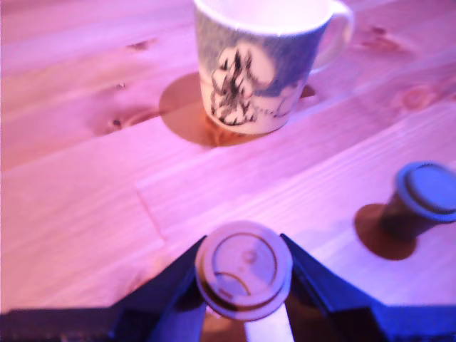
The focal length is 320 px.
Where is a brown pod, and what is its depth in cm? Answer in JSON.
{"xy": [244, 268], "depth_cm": 9.6}
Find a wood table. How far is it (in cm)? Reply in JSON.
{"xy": [78, 200], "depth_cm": 19.1}
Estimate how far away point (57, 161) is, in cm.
20.7
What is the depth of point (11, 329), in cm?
5.6
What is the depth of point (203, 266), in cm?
9.5
